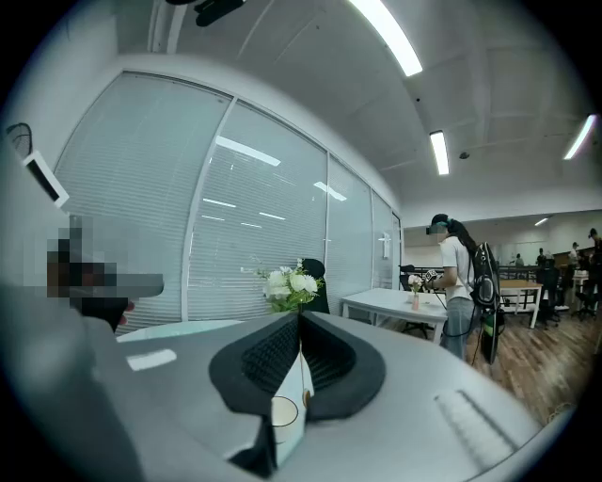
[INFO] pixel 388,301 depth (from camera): 1265 millimetres
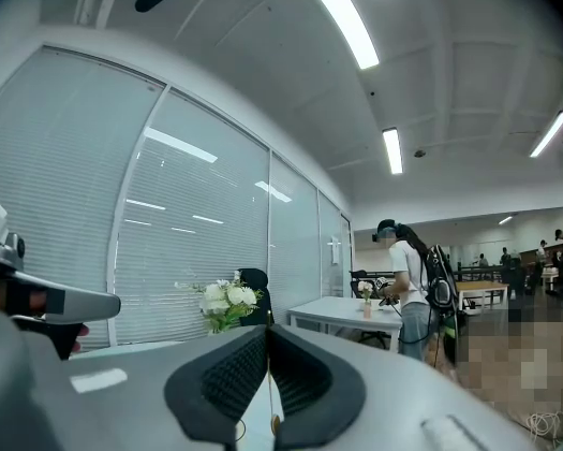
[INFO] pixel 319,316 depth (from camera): 1280 millimetres
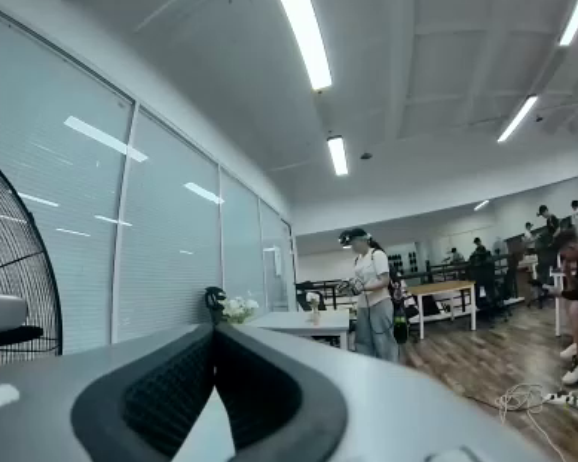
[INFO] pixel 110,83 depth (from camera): 919 millimetres
